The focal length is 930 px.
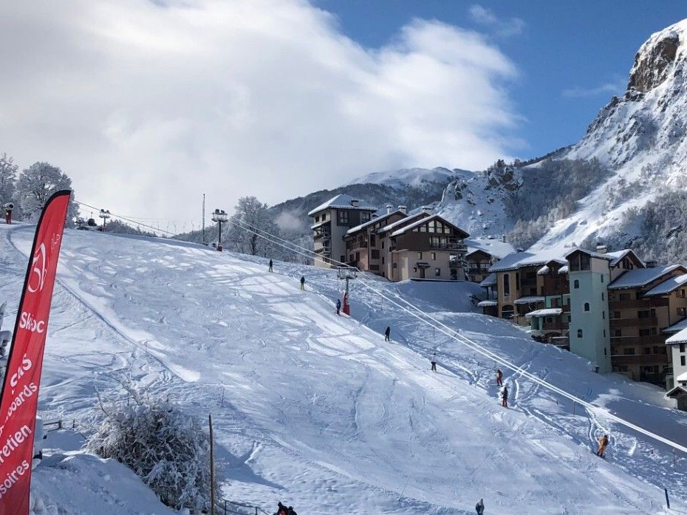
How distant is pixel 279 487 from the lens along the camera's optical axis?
122ft

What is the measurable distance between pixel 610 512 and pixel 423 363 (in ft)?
70.2

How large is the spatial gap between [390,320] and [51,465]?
44703 millimetres

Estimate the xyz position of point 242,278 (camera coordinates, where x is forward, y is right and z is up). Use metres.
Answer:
(77.94, -8.26, -1.77)

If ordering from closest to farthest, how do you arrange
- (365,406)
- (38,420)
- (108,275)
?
(38,420) < (365,406) < (108,275)

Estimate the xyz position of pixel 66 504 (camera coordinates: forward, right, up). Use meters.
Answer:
(24.54, -7.11, -6.39)

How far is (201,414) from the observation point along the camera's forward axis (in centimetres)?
4315

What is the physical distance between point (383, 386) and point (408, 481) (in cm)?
1299

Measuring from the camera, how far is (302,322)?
65.4 metres

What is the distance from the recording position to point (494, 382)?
58579 millimetres

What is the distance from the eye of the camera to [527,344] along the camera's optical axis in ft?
234

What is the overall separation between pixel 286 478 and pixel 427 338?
30.7 meters

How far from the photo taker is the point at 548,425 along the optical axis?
50.6m

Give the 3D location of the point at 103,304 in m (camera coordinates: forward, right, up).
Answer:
(66.34, -16.65, -3.30)

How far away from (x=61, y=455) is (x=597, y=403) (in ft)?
134

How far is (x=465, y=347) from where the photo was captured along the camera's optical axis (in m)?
66.5

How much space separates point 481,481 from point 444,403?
32.3 feet

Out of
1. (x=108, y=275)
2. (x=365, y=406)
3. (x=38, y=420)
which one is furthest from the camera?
(x=108, y=275)

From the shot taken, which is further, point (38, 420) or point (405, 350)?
point (405, 350)

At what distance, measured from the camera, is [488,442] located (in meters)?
46.2

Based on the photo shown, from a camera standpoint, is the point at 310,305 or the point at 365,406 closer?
the point at 365,406

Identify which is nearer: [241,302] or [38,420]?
[38,420]

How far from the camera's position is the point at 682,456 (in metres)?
51.2
